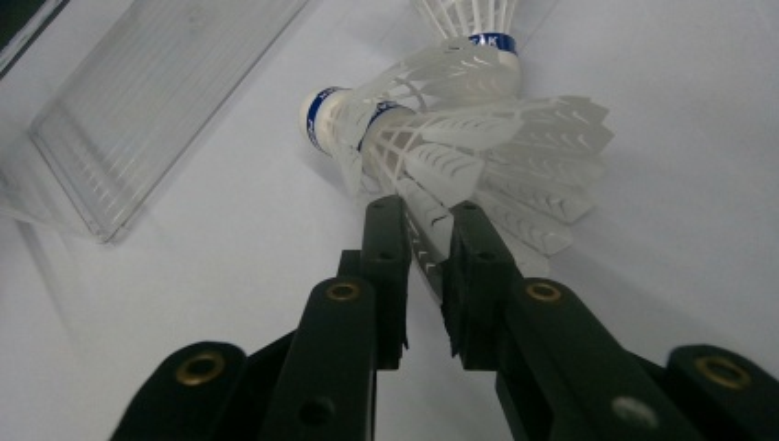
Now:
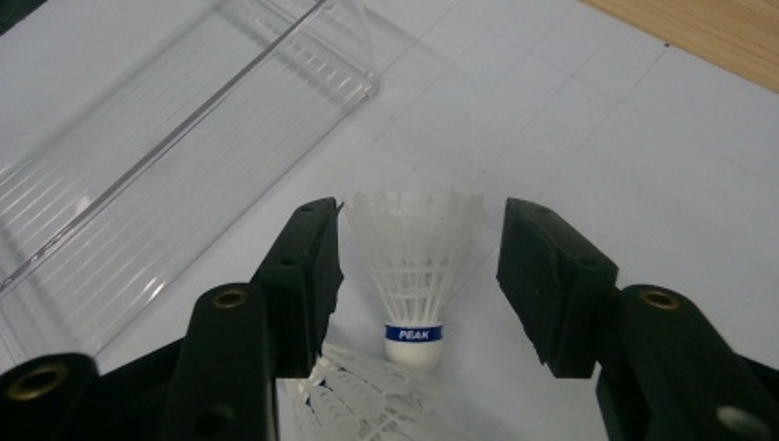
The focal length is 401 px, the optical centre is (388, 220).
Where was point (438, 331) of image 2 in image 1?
[510, 42]
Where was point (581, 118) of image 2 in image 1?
out of view
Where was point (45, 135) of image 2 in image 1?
[102, 40]
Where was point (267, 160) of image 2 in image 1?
out of view
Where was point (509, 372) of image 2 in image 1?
[622, 97]
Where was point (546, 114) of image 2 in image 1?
out of view
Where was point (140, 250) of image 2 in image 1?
[184, 101]
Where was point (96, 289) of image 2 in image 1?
[146, 145]
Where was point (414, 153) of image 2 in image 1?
out of view
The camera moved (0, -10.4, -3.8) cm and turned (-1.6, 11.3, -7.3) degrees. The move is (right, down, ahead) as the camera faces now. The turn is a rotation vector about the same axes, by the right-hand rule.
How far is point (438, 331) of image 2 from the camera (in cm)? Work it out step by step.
Match in image 1: (510, 42)
Lens distortion: small
Corrected for the turn = (510, 42) rotated by (1.6, -11.3, 7.3) degrees = (450, 48)
Parallax in y = 48 - 331 = -283 px
Pixels from centre = 48 - 220 = -172 px
Depth = (focal length × move down - pixels from centre × move ahead) / parallax = (401 × (-10.4) - (-172) × (-3.8)) / (-283) = (-4170.4 - 653.6) / (-283) = -4824 / (-283) = 17.0 cm
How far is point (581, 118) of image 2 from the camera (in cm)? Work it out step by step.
Match in image 1: out of view, so can't triangulate
Depth ≈ 22.1 cm
